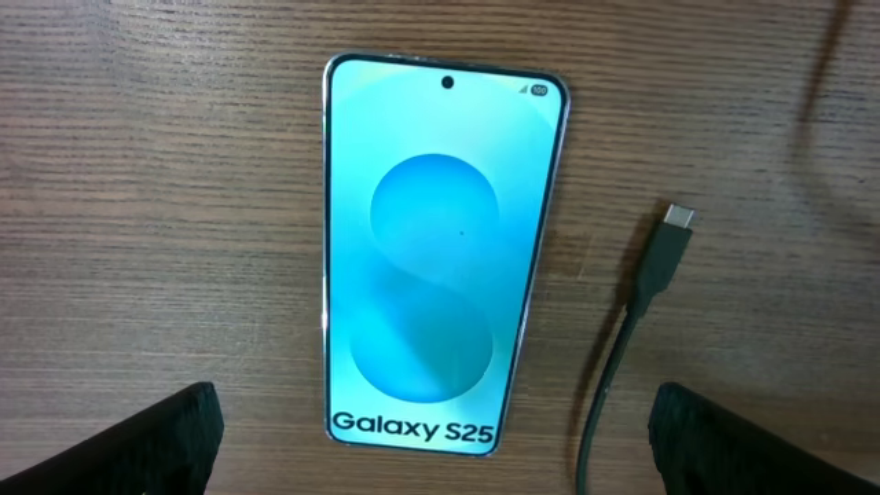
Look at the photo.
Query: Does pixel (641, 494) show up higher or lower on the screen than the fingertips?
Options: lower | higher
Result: lower
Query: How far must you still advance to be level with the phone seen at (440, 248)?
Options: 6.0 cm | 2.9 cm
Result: 6.0 cm
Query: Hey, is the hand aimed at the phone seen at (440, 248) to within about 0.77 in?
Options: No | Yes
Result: Yes
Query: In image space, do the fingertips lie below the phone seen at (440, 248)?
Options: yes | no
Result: yes
